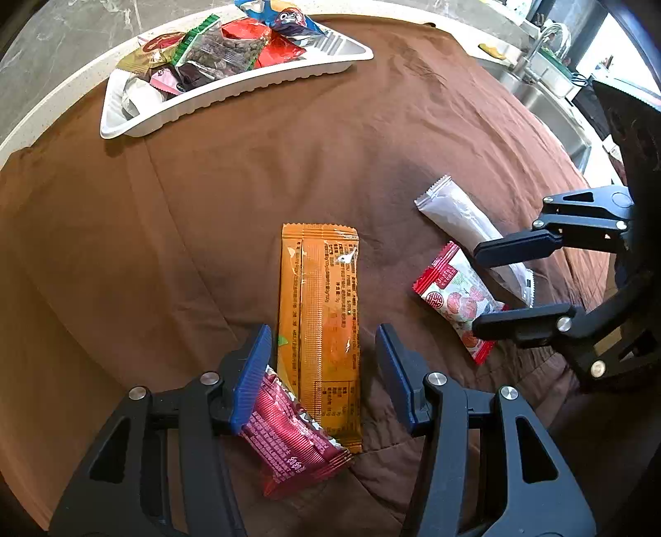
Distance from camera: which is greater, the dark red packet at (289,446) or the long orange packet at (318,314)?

Between the long orange packet at (318,314) and the dark red packet at (289,446), the one that lies farther from the camera is the long orange packet.

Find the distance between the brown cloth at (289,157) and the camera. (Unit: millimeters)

The brown cloth at (289,157) appears at a camera distance of 191 mm.

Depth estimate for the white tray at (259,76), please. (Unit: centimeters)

The range from the camera to the white tray at (259,76) is 20.5 cm.

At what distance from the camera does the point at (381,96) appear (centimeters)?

The estimated depth of the point at (381,96) from the camera is 24.2 cm.

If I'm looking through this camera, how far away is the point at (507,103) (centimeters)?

The z-distance from the camera to the point at (507,103) is 33.8 cm.

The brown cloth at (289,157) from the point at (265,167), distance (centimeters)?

A string stretched from the brown cloth at (289,157) to the point at (265,167) would measure 2.1 cm.

